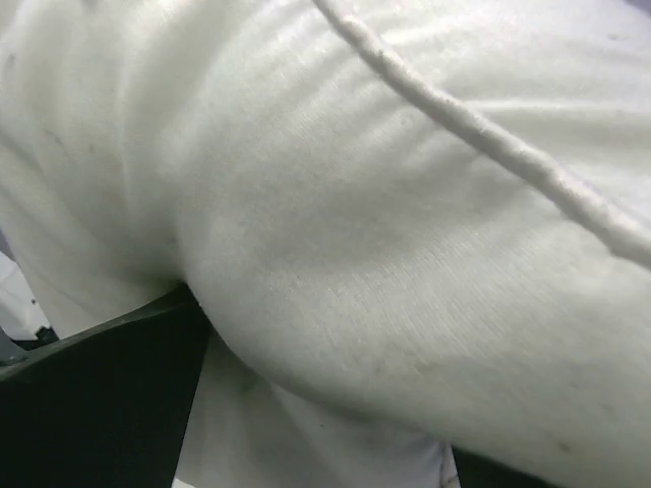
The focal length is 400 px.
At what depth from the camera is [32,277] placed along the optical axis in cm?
12.2

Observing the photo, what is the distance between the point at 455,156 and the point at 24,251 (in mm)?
123

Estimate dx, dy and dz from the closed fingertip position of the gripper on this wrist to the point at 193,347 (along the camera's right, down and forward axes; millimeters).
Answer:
(-40, 15, -23)

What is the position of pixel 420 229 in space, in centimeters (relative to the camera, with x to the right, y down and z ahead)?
(1.6, -0.2, 6.7)

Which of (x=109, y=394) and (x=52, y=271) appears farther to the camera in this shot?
(x=52, y=271)

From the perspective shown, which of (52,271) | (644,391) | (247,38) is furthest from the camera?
(52,271)

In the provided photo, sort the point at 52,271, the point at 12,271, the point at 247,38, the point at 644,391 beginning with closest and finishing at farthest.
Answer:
the point at 644,391 → the point at 247,38 → the point at 52,271 → the point at 12,271

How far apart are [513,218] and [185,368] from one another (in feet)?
0.335

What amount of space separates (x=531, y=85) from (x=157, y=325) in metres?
0.098

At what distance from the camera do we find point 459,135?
0.063 metres

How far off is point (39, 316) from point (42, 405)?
1.728 feet

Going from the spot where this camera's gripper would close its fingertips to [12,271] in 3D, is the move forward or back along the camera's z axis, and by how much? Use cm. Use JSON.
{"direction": "forward", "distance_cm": 31.1}

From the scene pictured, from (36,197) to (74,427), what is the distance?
0.067 m

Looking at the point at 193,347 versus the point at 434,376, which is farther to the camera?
the point at 193,347

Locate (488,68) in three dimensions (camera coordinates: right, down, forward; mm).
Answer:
(27, -28, 63)

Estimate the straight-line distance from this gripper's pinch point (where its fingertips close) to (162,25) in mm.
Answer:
100

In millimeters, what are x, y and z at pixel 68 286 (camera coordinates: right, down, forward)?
(-78, 13, 118)

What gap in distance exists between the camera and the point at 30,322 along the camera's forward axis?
1.558 feet

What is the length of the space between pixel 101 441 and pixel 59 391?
0.062 ft

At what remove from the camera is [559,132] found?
0.061 meters

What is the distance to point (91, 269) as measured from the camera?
11.0 cm

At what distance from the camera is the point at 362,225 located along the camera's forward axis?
0.069 meters

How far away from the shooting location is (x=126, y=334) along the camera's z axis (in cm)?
8.9

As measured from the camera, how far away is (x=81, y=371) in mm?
70

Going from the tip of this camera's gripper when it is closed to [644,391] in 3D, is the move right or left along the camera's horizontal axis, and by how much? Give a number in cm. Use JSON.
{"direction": "right", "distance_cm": 4.2}

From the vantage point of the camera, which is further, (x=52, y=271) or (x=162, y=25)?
(x=52, y=271)

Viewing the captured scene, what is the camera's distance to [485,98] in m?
0.063
